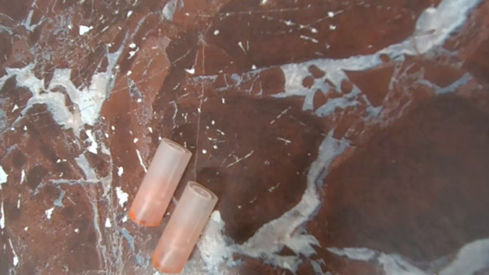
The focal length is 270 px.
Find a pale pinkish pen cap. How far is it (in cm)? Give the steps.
Location: (197, 202)
Edge pixels: (168, 221), (198, 237)
Apparent span = √((198 − 168)² + (237 − 221)²) = 34 px
True span ≈ 1.5 cm
Distance = focal length × true span ÷ apparent span = 270 × 1.5 ÷ 34 = 11.9 cm
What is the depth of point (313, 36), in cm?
11.8
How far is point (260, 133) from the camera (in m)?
0.122
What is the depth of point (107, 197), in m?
0.141
